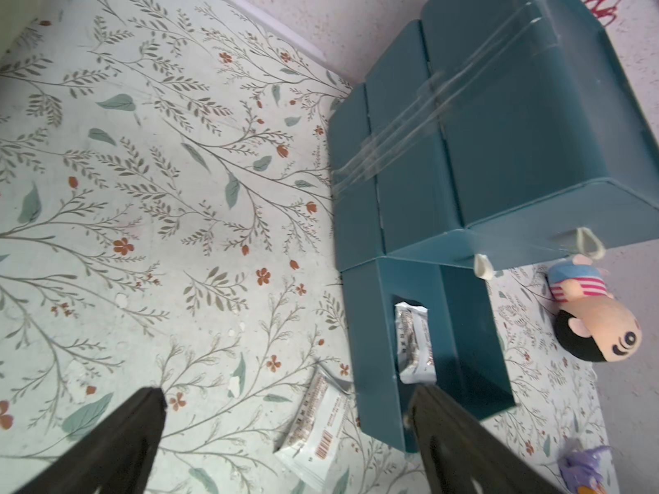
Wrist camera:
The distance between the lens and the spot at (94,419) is 18cm.
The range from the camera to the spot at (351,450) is 28cm.
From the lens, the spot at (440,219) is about 23cm away.
